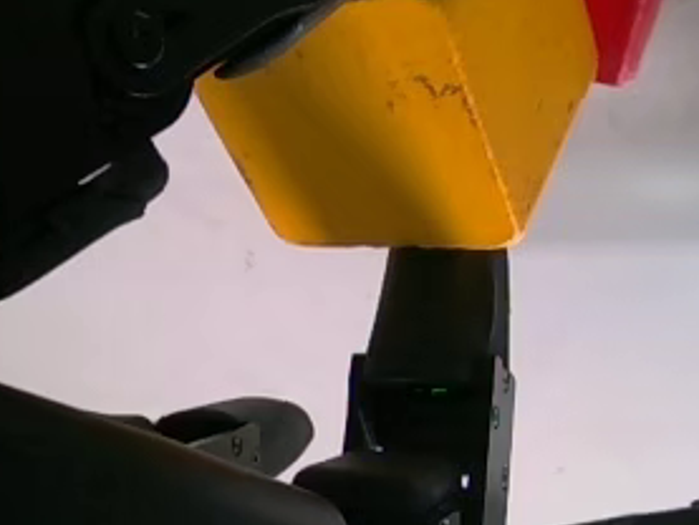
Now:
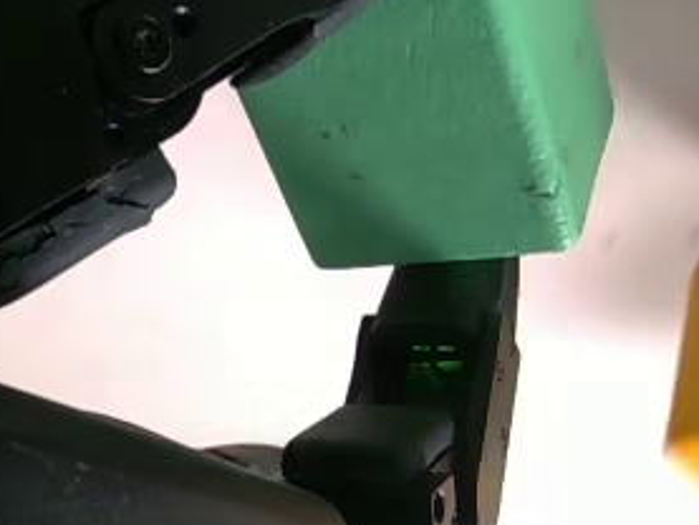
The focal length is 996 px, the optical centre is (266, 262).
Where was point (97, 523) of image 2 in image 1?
on the gripper
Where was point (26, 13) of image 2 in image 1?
on the gripper
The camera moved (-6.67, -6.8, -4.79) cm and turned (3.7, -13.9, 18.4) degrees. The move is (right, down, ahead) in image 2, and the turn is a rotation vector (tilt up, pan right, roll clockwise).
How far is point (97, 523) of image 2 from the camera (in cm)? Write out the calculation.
In image 1: it moves with the camera, so can't triangulate
Estimated depth ≈ 7.1 cm
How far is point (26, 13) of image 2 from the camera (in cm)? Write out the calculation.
In image 1: it moves with the camera, so can't triangulate
Estimated depth ≈ 8.7 cm
